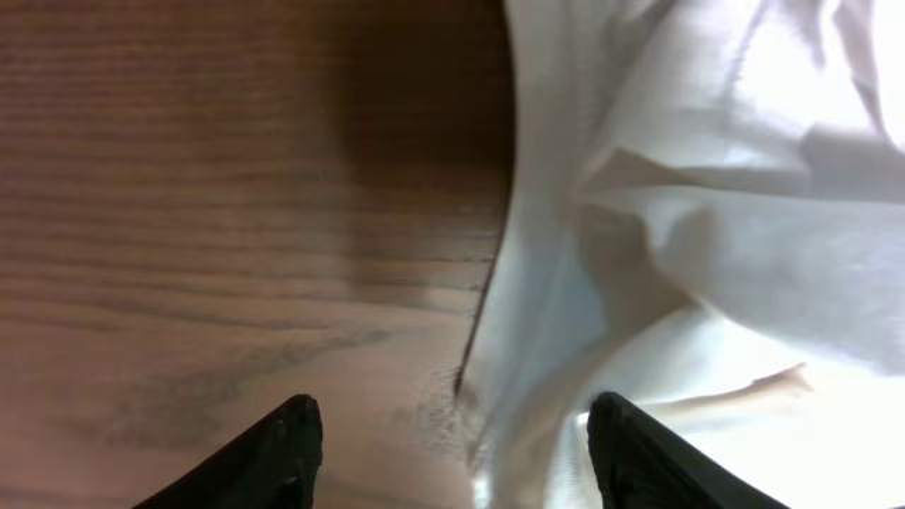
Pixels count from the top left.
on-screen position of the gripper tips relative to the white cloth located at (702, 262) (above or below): Below
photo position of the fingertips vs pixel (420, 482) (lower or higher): Higher
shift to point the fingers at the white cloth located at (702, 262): Right 0.071 meters, then up 0.013 meters
